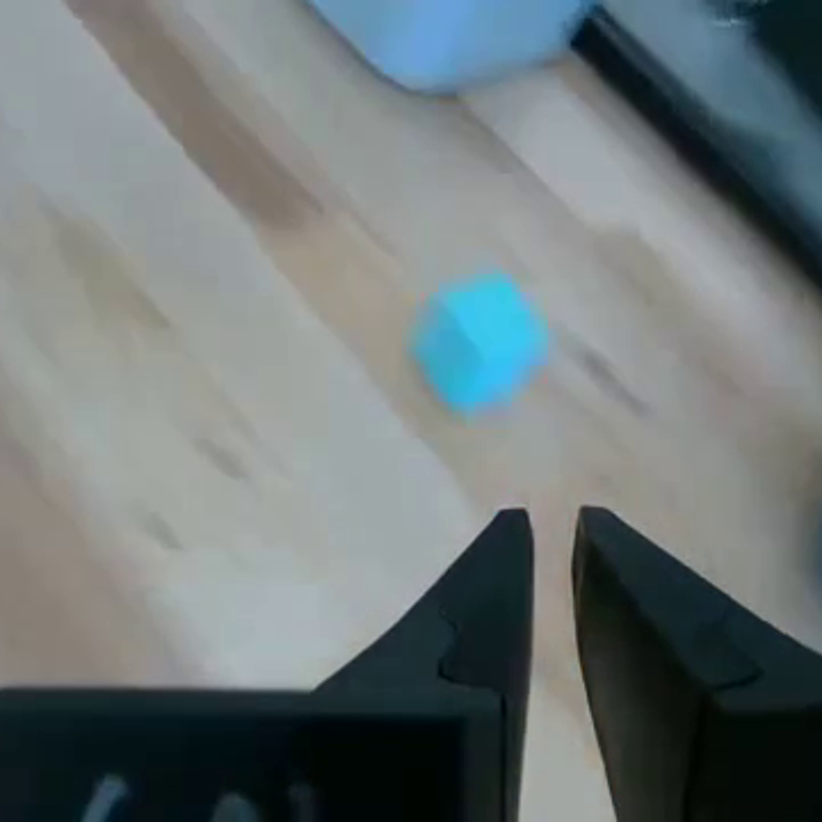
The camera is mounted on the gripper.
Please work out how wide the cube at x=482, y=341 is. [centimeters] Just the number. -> 4.3
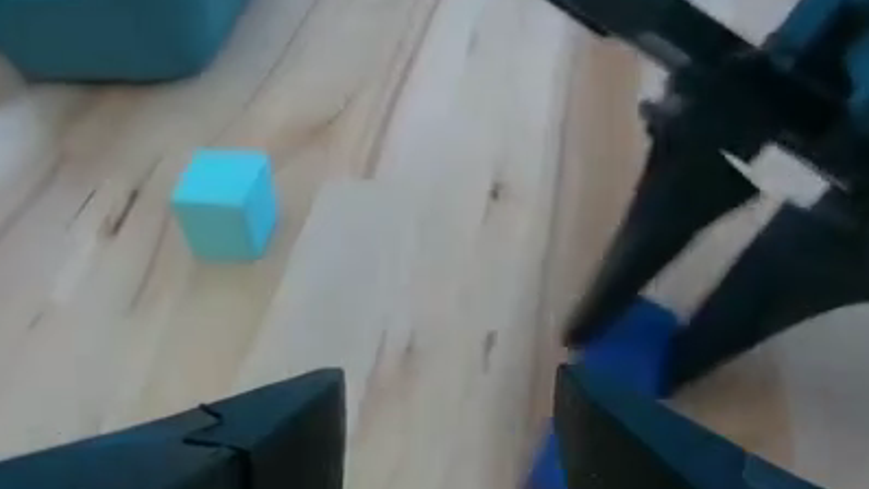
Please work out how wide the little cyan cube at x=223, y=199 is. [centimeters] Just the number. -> 4.0
